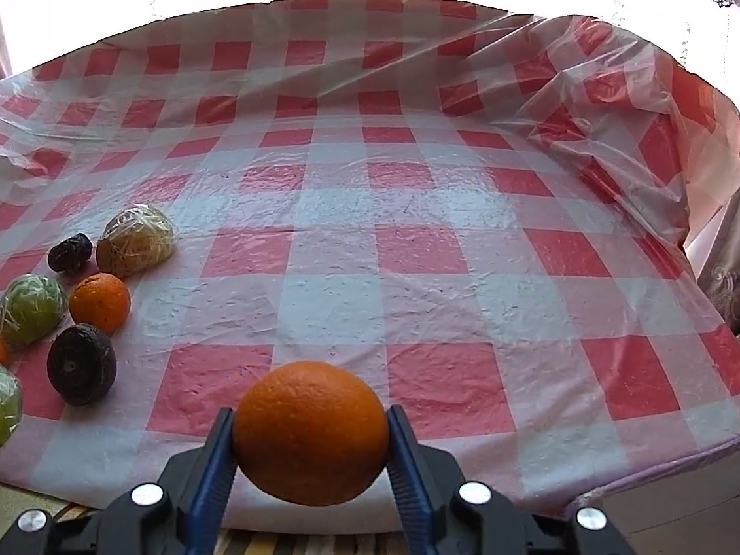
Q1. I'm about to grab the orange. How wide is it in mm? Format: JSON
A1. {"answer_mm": 41}

